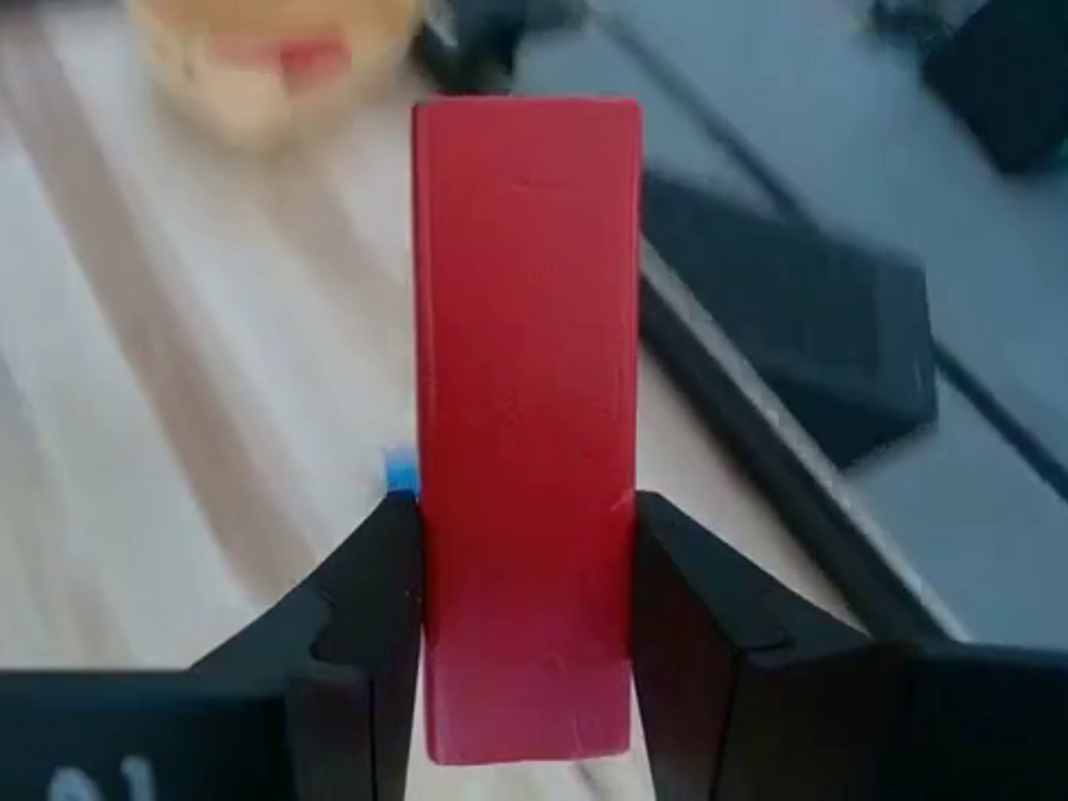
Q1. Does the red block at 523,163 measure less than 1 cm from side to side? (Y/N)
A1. N

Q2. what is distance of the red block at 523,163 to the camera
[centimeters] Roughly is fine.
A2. 9 cm

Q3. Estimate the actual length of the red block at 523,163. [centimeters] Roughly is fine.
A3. 9 cm

